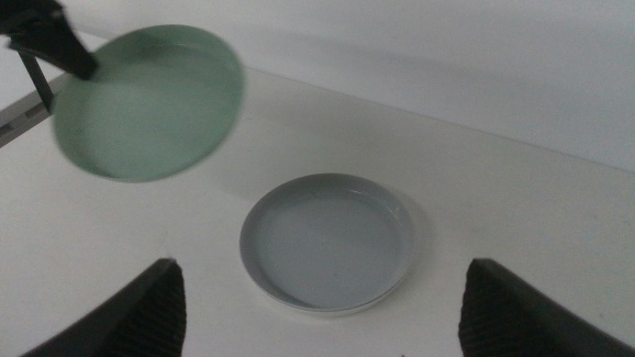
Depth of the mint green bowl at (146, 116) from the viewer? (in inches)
About 18.6 inches.
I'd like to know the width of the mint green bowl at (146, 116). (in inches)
About 7.1 inches.
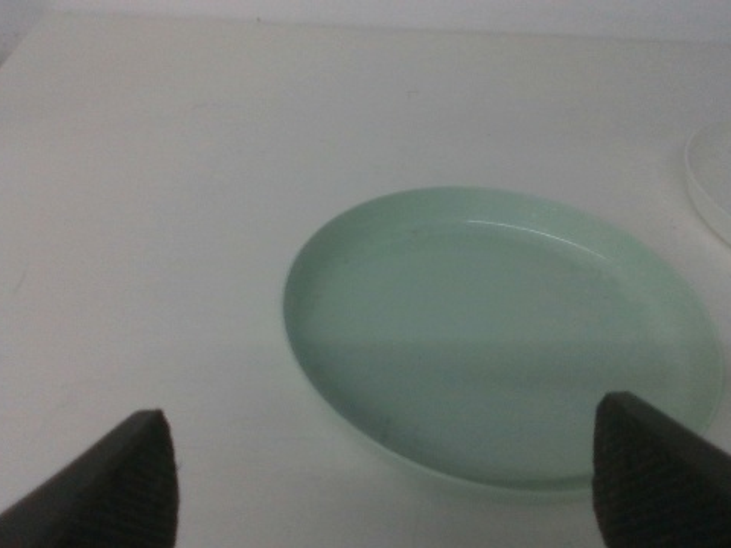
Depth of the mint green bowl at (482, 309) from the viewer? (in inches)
About 12.4 inches.
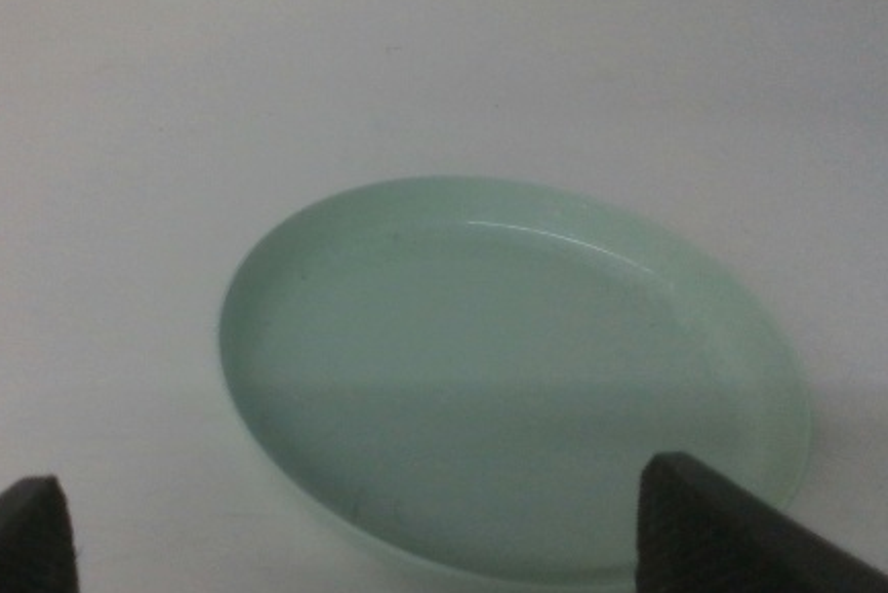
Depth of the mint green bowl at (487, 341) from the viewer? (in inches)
About 12.5 inches.
